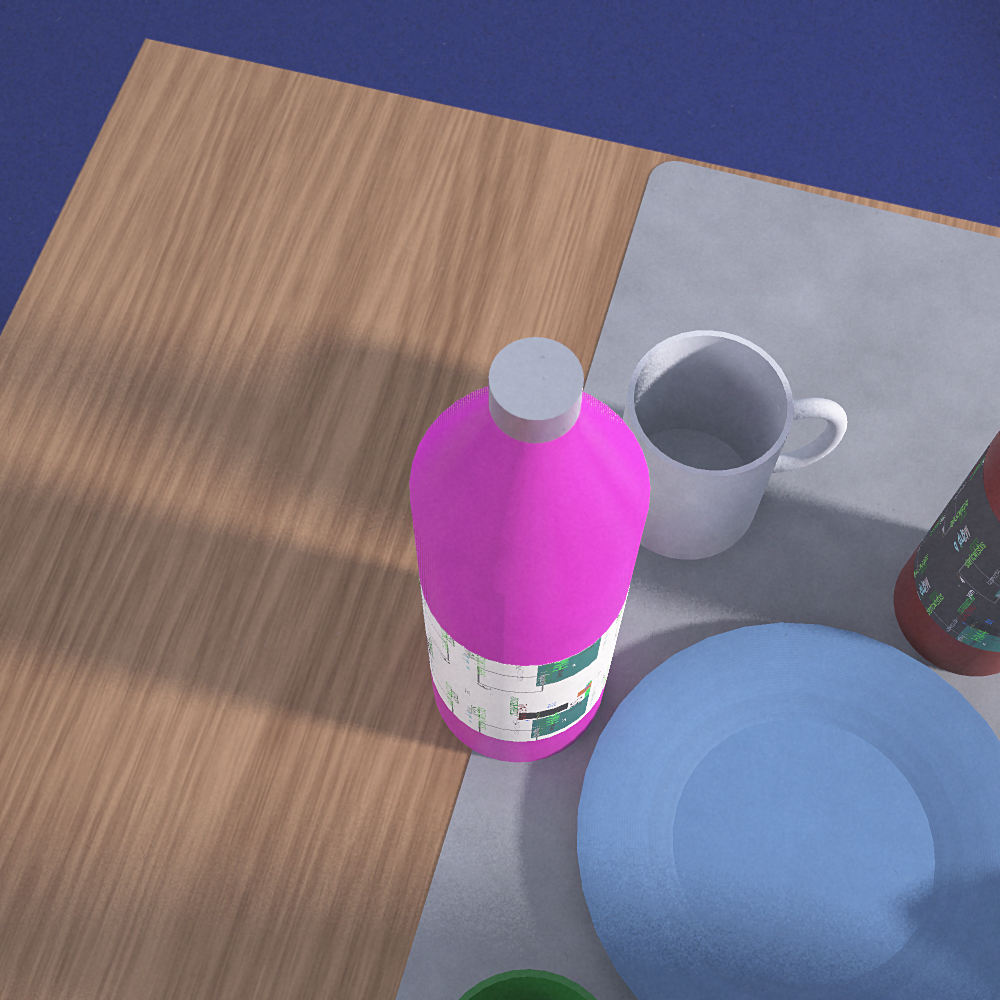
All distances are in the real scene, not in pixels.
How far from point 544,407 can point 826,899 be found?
35.4 cm

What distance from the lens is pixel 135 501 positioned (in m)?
0.772

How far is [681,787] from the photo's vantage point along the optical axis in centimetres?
70.3

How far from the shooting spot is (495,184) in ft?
2.826

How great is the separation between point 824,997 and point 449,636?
0.259 meters

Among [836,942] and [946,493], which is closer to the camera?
[836,942]

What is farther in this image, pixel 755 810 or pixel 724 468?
pixel 724 468

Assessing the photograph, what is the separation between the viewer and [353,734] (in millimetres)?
719

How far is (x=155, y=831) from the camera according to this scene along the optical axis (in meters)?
0.698

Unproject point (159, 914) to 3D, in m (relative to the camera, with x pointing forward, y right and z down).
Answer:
(0.681, -0.163, 0.198)

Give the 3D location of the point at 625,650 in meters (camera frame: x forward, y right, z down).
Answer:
(0.738, 0.065, 0.078)

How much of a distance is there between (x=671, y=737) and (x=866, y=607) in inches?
5.13

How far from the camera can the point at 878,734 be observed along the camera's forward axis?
0.713 m

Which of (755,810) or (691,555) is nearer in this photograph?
(755,810)

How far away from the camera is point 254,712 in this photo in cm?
72.3

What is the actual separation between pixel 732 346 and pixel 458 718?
226 millimetres

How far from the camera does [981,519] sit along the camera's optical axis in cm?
61.9
